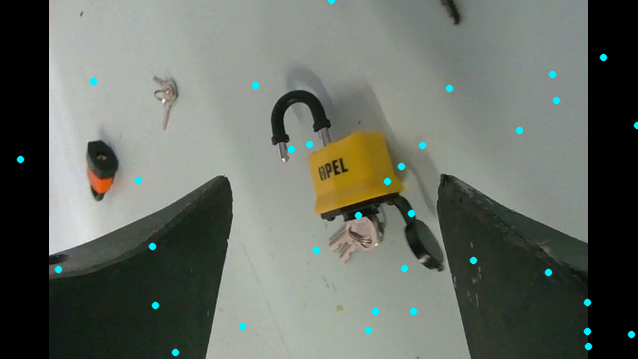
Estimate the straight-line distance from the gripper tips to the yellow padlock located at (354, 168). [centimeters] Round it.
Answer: 5 cm.
